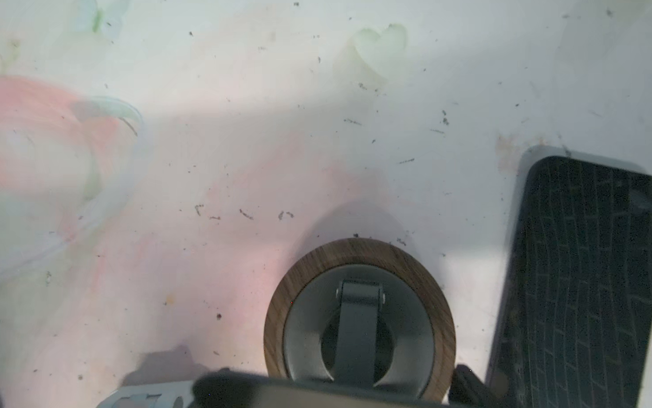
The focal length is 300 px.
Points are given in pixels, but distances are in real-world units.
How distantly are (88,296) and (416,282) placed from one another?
8.01 inches

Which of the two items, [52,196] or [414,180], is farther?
[52,196]

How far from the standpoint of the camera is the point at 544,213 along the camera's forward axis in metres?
0.16

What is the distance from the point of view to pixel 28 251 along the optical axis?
206mm

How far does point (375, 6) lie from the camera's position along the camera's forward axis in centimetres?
19.4

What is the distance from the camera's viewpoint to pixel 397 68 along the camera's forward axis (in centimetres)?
18.7

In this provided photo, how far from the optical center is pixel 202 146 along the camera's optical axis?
0.20 m

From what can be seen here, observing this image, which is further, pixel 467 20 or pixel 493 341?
pixel 467 20

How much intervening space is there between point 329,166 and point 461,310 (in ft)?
0.36

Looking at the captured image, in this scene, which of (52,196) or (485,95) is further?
(52,196)

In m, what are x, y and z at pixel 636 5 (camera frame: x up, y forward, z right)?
(0.111, 0.172, 0.185)

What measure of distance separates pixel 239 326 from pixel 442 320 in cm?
11.7

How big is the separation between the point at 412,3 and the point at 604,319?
202 mm

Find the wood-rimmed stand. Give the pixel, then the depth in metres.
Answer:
(360, 250), 0.142 metres

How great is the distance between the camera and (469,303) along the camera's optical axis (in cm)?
16.5

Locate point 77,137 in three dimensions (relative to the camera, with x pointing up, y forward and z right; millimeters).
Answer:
(42, 211, -167)

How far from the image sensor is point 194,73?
20.5 centimetres

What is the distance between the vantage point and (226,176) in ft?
0.64
